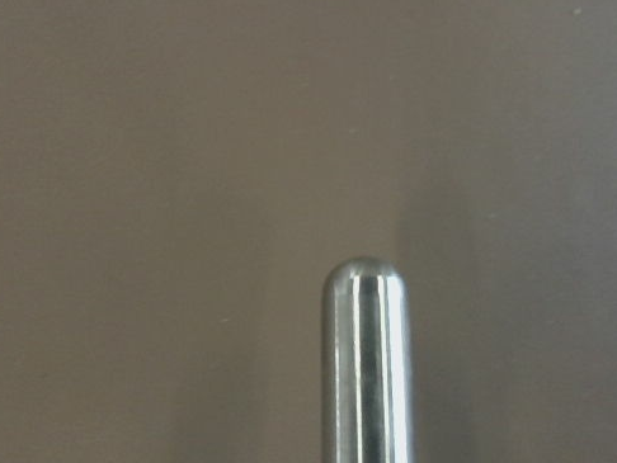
In this image, is the spot at x=150, y=201 over 500 millimetres away from the camera? Yes or no?
no

What's the length of the vector from the spot at x=164, y=291 to the spot at x=450, y=152?
120 millimetres

Is the spot at x=433, y=396 out past 300 millimetres from the camera? Yes or no?
no

Under 120 millimetres from the camera, the spot at x=164, y=291? Yes or no?
no

For this image, is the spot at x=112, y=34 less than 400 millimetres away from the camera? Yes or no?
yes

Please tell me the depth of the spot at x=329, y=39 as seen from the camera.
229 millimetres

How much distance lies between the spot at x=329, y=39 and the spot at x=9, y=376, point to point?
168 millimetres

what is distance of the spot at x=9, y=376 to the camera
206 millimetres

